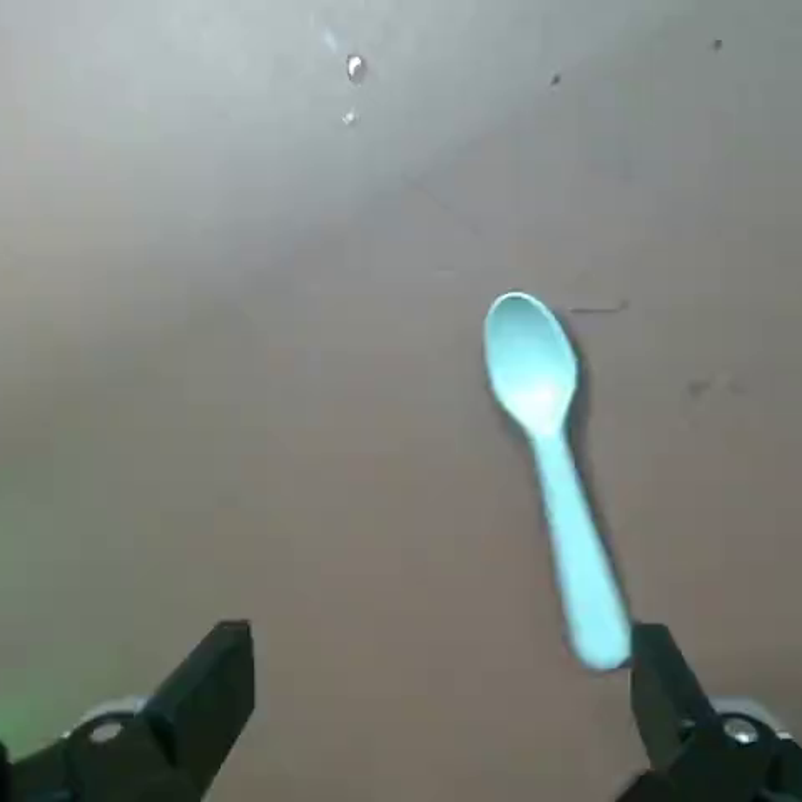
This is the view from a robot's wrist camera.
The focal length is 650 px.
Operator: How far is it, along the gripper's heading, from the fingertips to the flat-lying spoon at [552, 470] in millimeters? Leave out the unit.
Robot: 119
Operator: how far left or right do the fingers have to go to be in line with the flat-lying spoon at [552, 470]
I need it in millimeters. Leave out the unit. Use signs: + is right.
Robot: 37
